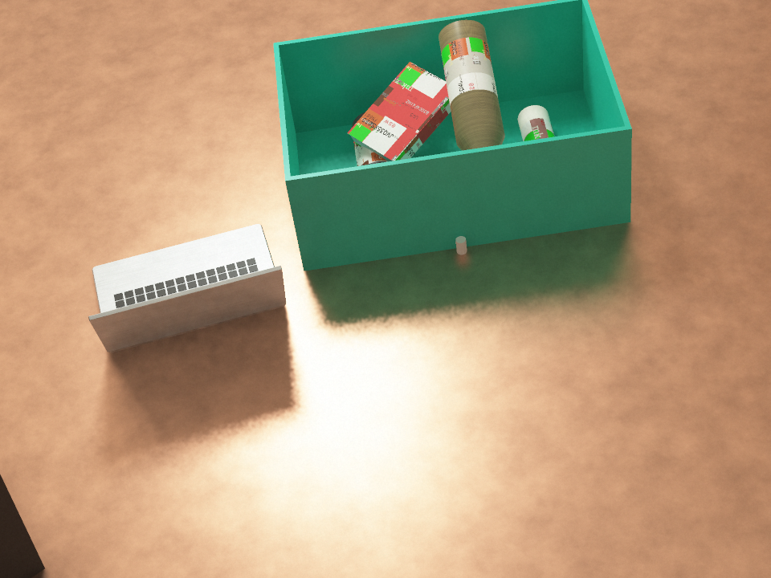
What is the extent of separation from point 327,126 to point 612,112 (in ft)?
1.99

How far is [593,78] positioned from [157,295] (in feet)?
3.00

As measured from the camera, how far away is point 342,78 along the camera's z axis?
2.93 m

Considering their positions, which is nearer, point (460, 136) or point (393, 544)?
point (393, 544)

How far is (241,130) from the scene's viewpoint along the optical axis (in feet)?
9.99

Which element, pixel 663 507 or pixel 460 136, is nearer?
pixel 663 507

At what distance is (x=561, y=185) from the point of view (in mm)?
2661

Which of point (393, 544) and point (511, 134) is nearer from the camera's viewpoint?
point (393, 544)

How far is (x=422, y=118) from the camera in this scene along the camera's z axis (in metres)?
2.80

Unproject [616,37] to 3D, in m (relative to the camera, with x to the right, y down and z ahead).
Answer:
(0.477, -0.521, 3.127)

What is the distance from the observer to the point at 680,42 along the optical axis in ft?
10.15

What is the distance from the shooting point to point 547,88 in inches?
118.23

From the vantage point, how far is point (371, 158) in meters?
2.82

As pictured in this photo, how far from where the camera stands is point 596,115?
2.90m

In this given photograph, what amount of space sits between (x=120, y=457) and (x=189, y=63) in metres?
1.05

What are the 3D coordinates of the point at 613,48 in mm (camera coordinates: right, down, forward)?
(467, -493, 3102)

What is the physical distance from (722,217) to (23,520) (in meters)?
1.32
